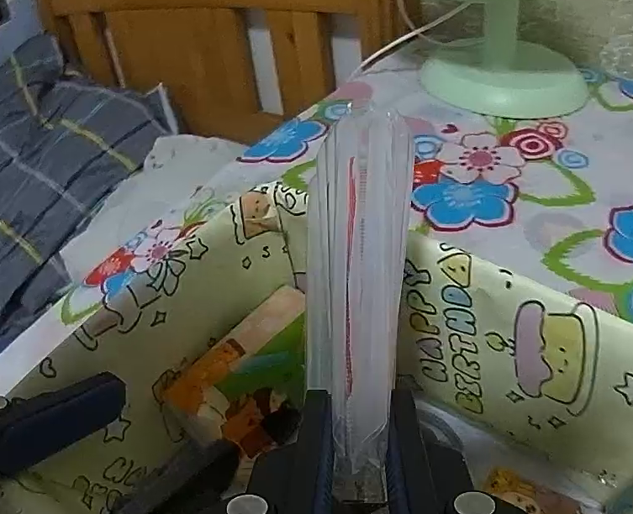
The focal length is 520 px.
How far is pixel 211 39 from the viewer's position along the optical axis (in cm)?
80.3

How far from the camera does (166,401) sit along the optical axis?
0.19 metres

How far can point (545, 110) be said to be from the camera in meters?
0.42

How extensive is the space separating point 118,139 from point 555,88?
2.277 ft

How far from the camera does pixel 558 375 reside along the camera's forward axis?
159mm

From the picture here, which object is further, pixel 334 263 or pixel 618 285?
pixel 618 285

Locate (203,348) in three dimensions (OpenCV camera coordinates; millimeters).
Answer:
(-46, 37, 206)

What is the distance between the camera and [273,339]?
0.650 ft

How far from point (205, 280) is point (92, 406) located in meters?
0.07

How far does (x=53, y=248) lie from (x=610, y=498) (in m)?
0.80

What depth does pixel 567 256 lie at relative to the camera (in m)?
0.30

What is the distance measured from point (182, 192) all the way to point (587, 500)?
0.47m

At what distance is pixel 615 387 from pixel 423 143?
0.30 metres

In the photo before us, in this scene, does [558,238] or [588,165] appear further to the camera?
[588,165]

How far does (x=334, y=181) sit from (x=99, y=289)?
0.804ft

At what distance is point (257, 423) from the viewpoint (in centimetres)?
20.2

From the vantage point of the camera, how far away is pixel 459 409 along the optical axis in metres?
0.20

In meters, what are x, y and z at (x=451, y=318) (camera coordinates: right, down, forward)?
(0.048, 0.022, 0.181)

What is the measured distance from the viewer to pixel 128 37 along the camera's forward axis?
930 millimetres

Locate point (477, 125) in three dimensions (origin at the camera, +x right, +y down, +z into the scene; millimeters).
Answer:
(138, -115, 424)

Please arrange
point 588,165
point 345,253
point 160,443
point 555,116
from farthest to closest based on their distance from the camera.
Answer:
point 555,116
point 588,165
point 160,443
point 345,253

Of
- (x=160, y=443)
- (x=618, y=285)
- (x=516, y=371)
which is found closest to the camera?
(x=516, y=371)

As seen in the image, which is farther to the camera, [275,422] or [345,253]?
[275,422]
